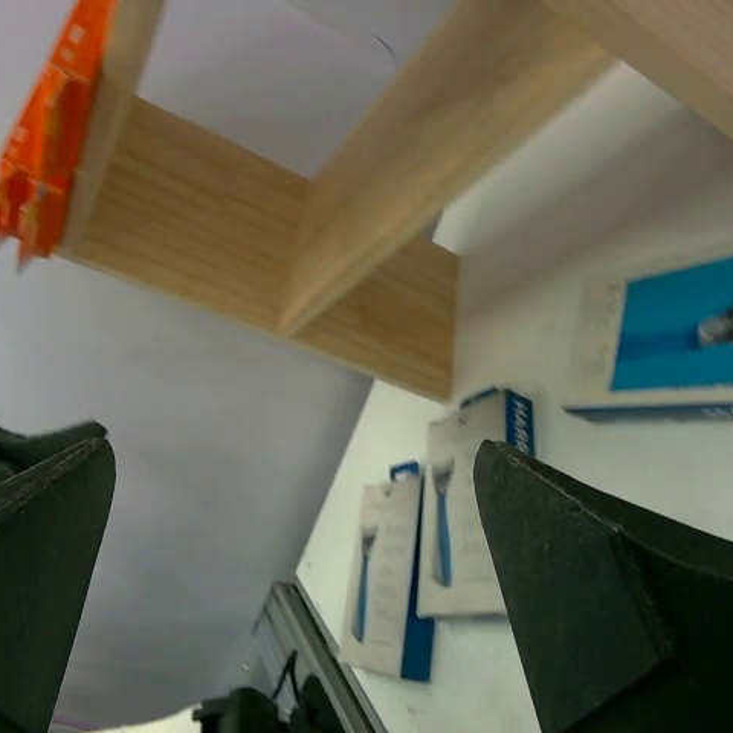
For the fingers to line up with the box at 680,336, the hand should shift 26 centimeters to the right.
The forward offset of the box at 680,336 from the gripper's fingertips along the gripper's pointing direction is 19 centimeters.
